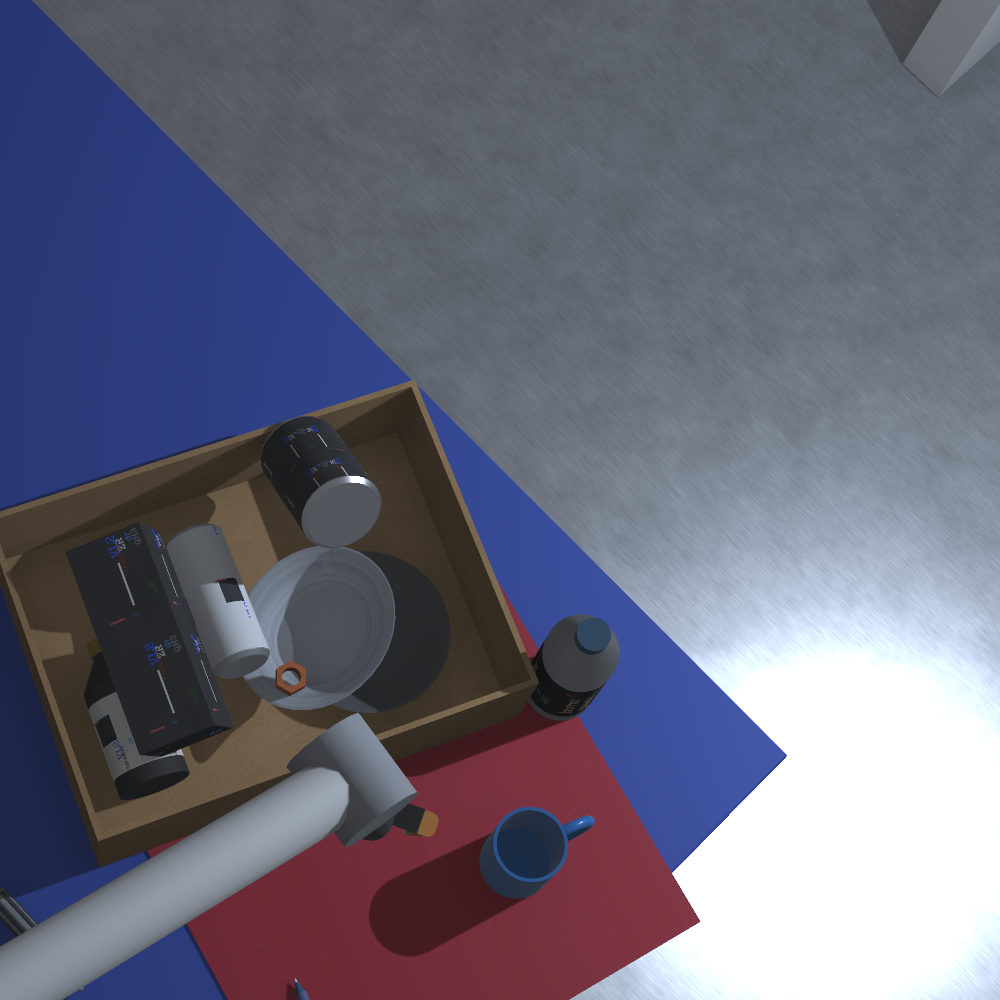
the plate at (322, 624) distance from lens	2.13 m
pixel (278, 434) distance from viewpoint	2.10 m
the bottle at (573, 666) z-depth	2.06 m
pixel (330, 698) distance from viewpoint	2.08 m
depth at the can at (218, 601)	2.09 m
pixel (102, 827) camera distance	2.09 m
